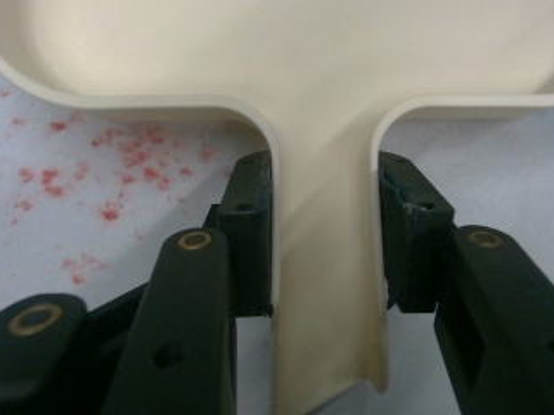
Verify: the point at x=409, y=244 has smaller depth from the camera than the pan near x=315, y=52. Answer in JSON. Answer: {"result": true}
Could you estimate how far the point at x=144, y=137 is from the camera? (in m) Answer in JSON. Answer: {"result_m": 0.115}
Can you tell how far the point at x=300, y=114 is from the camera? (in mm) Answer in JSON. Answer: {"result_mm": 102}
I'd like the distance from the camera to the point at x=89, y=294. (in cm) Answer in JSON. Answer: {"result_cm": 11.4}
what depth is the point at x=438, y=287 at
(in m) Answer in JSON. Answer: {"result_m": 0.072}
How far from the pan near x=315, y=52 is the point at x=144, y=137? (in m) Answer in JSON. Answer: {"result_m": 0.056}
